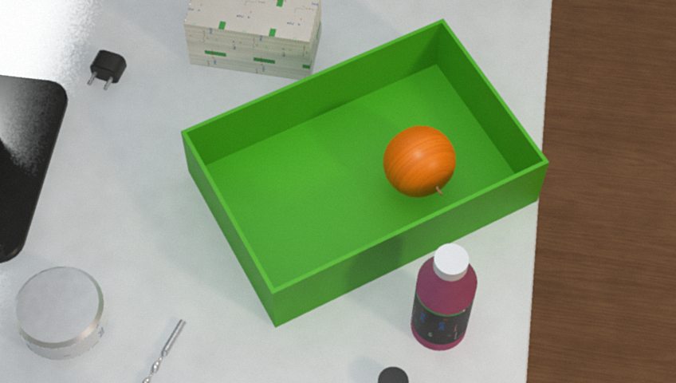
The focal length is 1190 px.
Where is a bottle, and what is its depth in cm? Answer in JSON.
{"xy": [443, 298], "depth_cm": 104.3}
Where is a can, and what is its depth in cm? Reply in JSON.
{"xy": [60, 313], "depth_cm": 110.9}
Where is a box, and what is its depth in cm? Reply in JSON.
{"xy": [255, 35], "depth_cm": 123.5}
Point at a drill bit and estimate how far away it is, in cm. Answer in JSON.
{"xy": [166, 349], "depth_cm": 112.1}
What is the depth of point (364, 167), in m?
1.23
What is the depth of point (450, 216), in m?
1.14
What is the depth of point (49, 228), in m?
1.19
